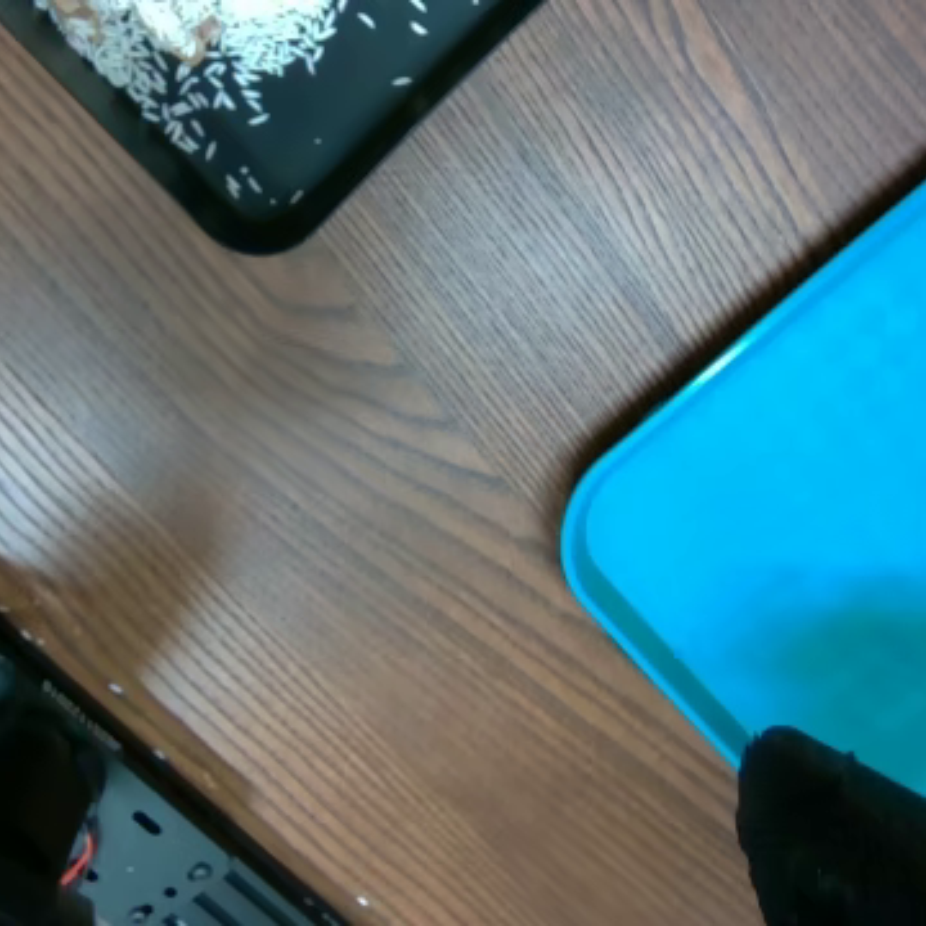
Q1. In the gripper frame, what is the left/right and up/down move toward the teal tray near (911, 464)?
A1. right by 24.0 centimetres, down by 8.3 centimetres

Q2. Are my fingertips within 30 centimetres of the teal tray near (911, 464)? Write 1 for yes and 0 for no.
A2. 0

